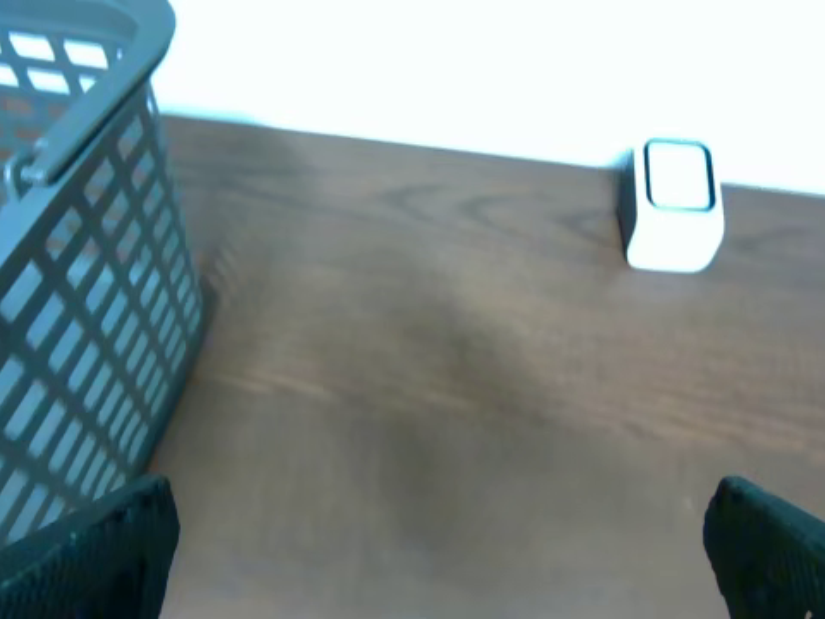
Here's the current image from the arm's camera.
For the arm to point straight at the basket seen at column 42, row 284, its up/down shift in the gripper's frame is 3 centimetres down.
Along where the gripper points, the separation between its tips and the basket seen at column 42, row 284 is 16 centimetres.
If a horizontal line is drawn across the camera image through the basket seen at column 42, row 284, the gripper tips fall below it.
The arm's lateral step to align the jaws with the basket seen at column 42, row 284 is 18 centimetres left.
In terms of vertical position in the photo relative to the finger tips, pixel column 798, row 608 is further down.
